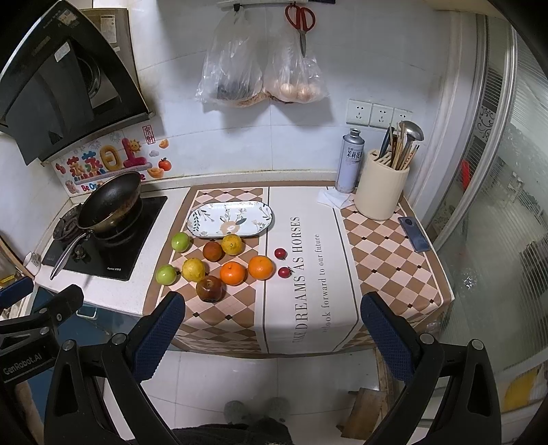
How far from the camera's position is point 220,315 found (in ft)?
1.54

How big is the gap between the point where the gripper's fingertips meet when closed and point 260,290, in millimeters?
400

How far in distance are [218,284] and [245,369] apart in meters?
0.83

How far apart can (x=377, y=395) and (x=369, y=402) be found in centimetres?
5.9

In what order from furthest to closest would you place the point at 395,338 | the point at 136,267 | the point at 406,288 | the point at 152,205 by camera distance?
the point at 152,205, the point at 136,267, the point at 406,288, the point at 395,338

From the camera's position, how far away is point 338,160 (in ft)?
2.49

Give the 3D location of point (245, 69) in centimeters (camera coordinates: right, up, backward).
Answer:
(-7.2, 43.8, -44.0)

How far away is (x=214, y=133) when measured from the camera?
0.68 metres

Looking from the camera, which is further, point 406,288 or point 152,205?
point 152,205

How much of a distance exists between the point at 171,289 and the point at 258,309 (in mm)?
248

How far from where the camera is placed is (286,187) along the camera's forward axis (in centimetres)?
80.0

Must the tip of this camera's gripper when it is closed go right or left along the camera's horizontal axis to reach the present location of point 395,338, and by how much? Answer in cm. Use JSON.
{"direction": "right", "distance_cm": 5.0}

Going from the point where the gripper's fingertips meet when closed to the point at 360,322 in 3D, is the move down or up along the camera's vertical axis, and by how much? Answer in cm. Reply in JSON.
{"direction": "down", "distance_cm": 18.2}

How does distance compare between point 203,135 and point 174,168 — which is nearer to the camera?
point 203,135

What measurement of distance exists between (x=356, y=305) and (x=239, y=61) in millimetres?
693

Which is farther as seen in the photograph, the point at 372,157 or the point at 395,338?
the point at 372,157

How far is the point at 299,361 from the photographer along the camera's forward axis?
1026 millimetres

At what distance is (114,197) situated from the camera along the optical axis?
27.03 inches

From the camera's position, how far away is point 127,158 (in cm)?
71.9

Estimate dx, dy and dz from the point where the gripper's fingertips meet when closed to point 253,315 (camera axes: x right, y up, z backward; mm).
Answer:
(-45, -158, -339)

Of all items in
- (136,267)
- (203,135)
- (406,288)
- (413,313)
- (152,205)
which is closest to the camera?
(413,313)

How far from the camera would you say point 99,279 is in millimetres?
527

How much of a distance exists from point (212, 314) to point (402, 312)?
481 millimetres

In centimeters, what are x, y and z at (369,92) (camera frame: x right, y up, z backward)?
(32.6, 47.2, -54.1)

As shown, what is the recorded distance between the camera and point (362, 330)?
485 millimetres

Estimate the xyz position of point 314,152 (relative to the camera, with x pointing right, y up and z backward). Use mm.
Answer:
(157, 300, -739)

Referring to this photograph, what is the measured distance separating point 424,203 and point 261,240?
690mm
